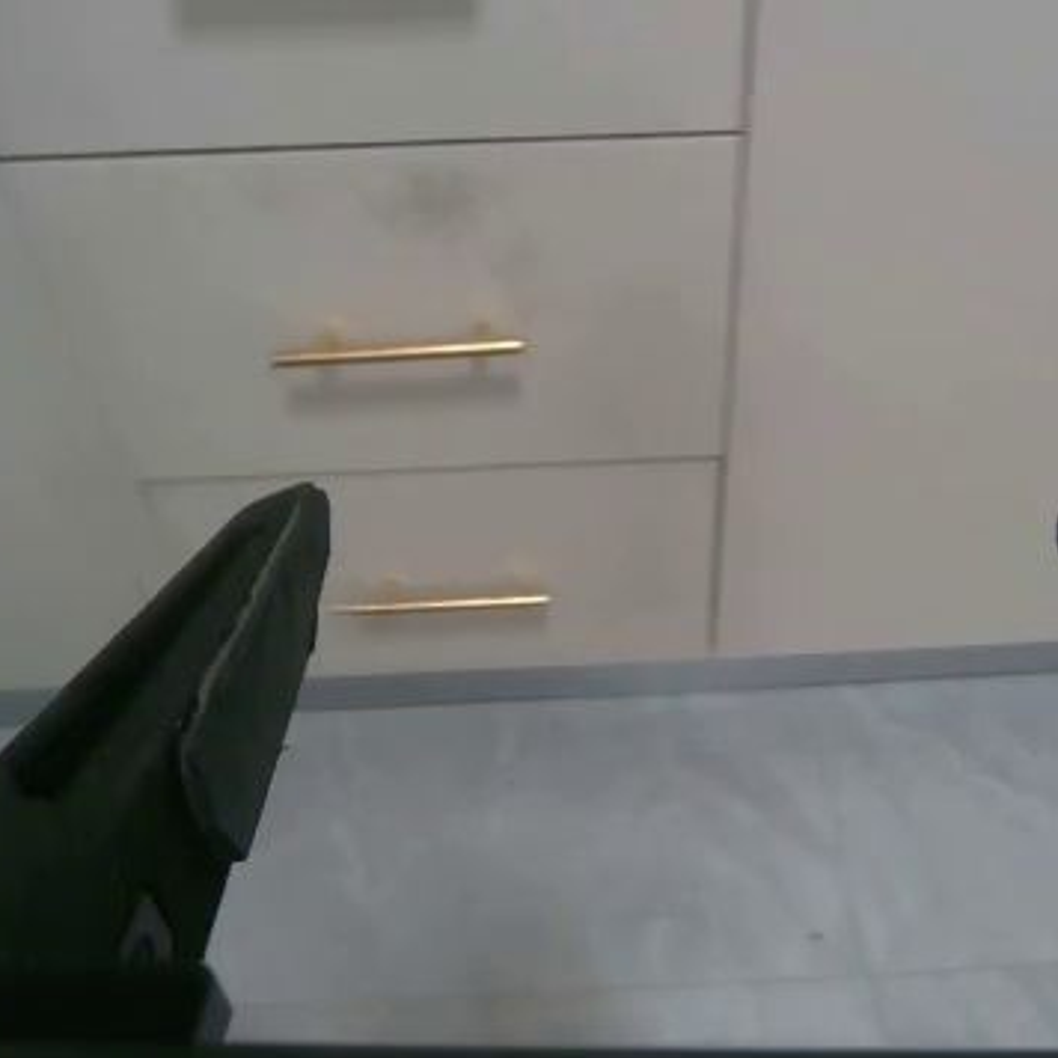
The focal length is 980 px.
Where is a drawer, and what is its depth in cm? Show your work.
Position in the image: (227, 257)
Edges: (70, 322), (726, 294)
Apparent size = √((726 − 70)² + (322 − 294)²) = 657 px
Physical size ≈ 41.0 cm
Distance = focal length × physical size / apparent size = 980 × 41.0 / 657 = 61.2 cm
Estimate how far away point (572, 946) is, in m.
0.699
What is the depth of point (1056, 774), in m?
0.801
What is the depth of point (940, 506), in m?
0.773
